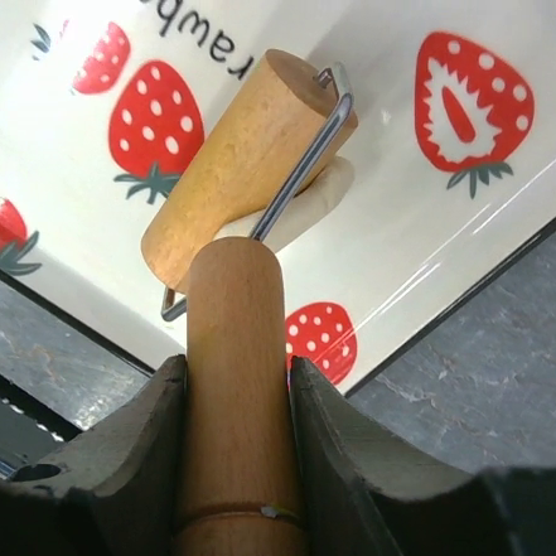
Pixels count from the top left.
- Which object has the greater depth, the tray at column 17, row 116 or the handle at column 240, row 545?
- the tray
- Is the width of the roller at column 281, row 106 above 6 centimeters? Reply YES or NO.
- NO
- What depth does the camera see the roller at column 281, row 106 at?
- 0.170 meters
